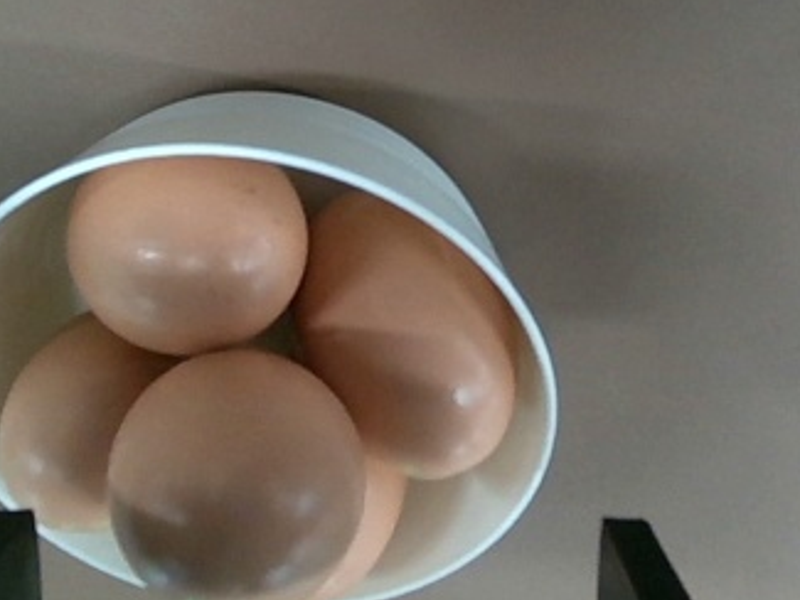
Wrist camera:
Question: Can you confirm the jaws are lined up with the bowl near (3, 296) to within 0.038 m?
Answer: No.

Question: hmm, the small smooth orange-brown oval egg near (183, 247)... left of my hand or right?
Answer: Left!

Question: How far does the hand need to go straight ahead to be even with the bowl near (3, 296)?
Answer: Roughly 36 mm ahead of the tips.

